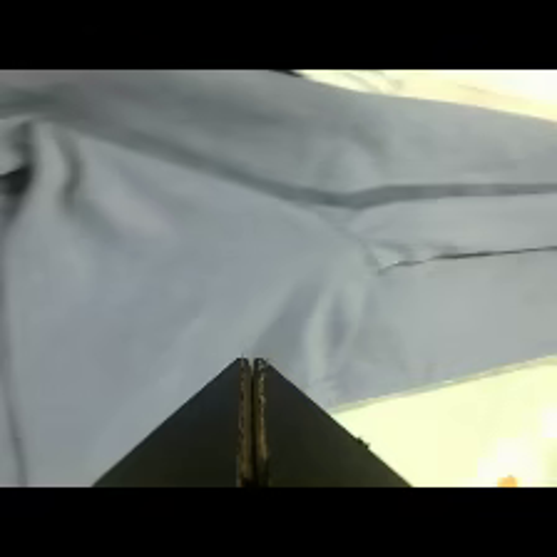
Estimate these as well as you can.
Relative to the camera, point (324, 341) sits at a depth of 0.344 m.
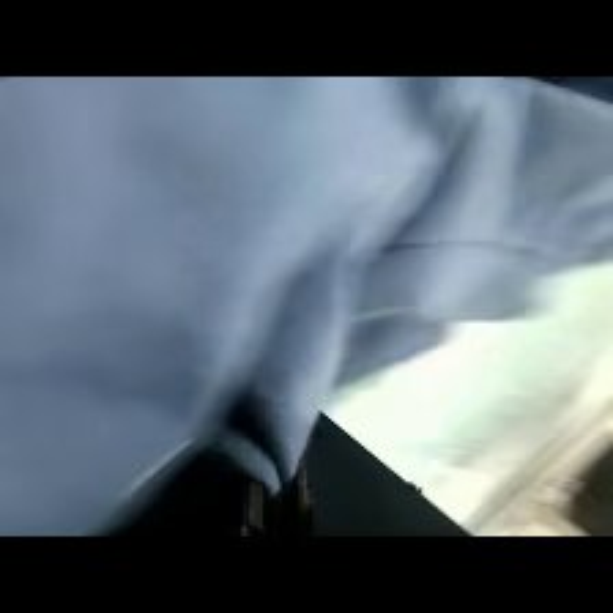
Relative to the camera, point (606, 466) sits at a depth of 0.519 m.
